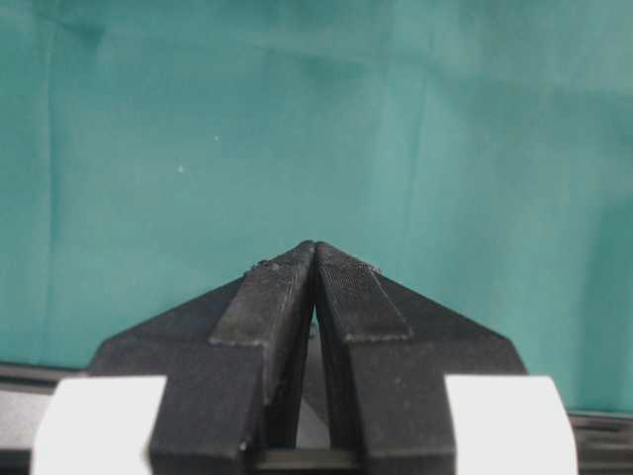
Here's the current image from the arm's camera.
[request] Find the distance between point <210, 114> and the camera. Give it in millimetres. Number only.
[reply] 318
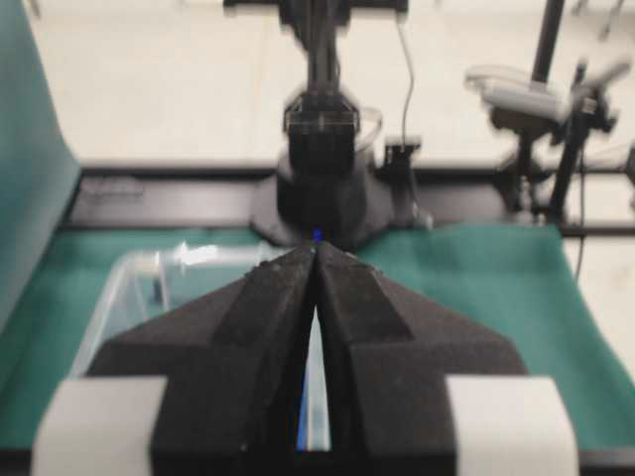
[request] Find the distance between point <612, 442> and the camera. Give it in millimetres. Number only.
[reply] 581
